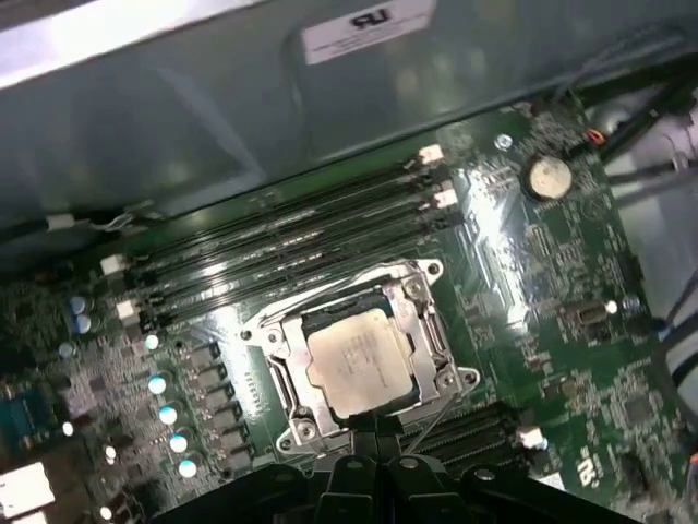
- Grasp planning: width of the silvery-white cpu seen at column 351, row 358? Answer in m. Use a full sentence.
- The breadth of the silvery-white cpu seen at column 351, row 358 is about 0.049 meters.
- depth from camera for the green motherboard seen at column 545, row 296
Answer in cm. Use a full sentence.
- In this image, the depth of the green motherboard seen at column 545, row 296 is roughly 21.2 centimeters.
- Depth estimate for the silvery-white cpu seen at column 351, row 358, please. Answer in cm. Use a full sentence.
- The silvery-white cpu seen at column 351, row 358 is at a depth of 20.1 centimeters.
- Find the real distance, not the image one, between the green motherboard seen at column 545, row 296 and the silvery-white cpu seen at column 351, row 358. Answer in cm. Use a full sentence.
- The green motherboard seen at column 545, row 296 and the silvery-white cpu seen at column 351, row 358 sit about 10.1 centimeters from each other.
